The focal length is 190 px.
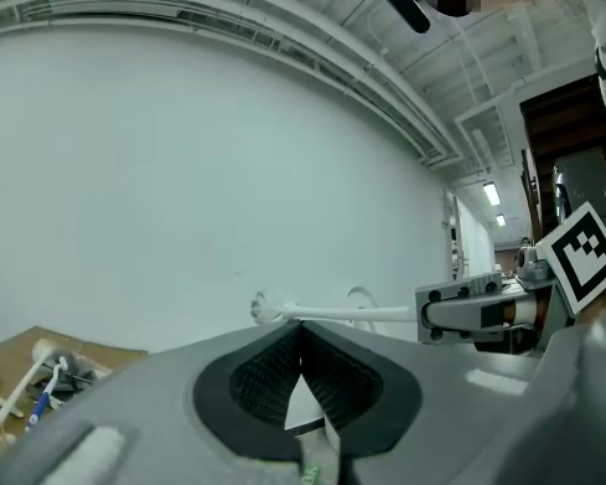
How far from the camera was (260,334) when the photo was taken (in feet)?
0.288

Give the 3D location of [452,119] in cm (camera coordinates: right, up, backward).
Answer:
(178.9, 141.3, -161.0)

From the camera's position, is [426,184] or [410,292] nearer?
[410,292]

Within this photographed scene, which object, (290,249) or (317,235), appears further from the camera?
(317,235)

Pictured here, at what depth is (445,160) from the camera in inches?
75.50

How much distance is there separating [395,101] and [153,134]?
5.829ft

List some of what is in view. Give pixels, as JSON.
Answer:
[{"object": "brush", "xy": [268, 311]}]

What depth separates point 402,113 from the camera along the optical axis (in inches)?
54.18

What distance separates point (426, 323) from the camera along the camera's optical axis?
169 millimetres

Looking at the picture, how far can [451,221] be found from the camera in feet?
7.930

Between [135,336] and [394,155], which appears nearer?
[135,336]

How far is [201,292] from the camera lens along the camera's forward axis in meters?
0.751

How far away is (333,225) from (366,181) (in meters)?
0.528

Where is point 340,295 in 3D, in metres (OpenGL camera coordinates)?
(0.233, -0.335, -1.147)

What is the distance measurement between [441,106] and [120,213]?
283.0cm

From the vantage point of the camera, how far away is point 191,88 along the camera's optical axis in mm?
756

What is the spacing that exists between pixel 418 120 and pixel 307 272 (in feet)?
5.781

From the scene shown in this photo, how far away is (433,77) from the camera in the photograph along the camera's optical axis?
47.72 inches
